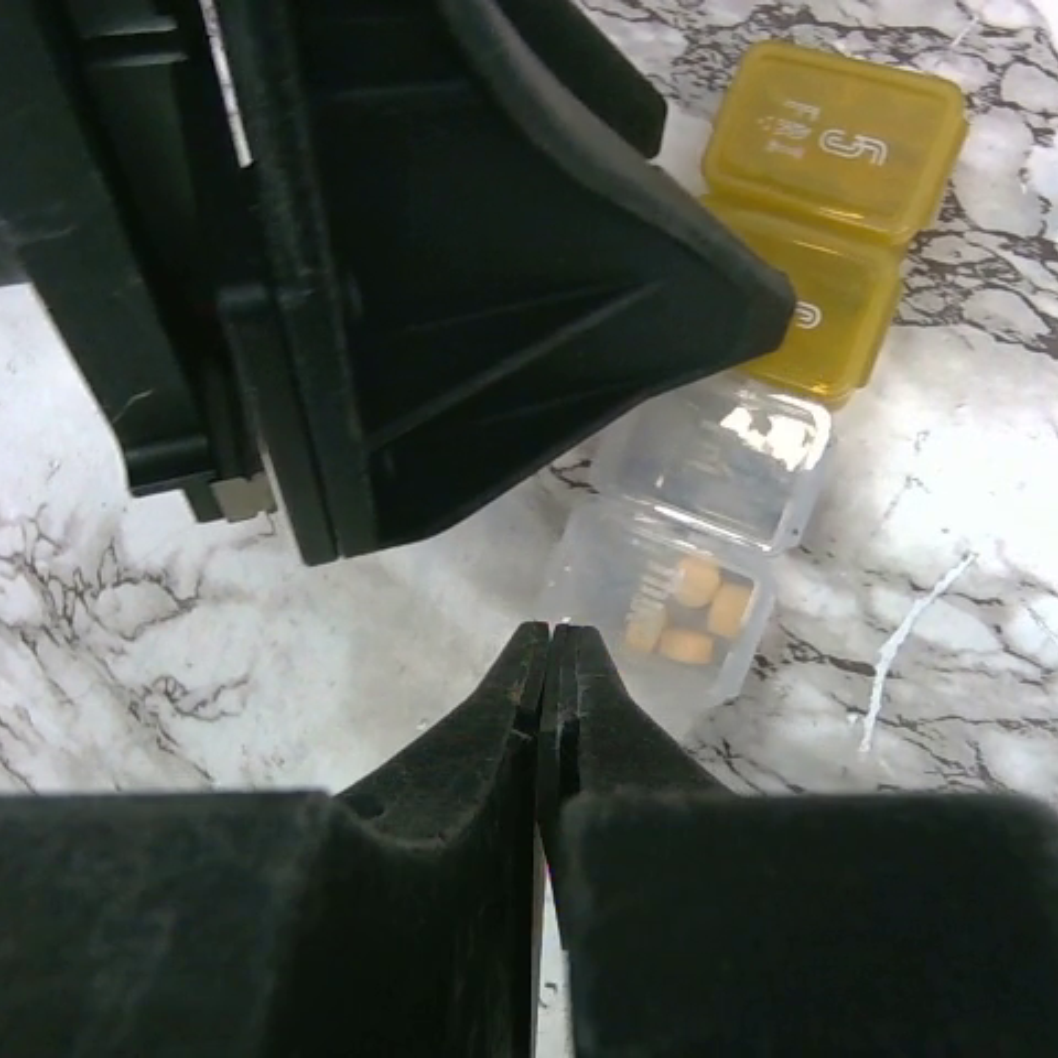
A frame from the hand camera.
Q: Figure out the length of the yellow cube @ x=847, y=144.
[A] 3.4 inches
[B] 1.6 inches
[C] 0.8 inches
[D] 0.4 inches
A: B
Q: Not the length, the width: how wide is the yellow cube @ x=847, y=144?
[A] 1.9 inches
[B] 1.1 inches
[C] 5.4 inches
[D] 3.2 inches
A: B
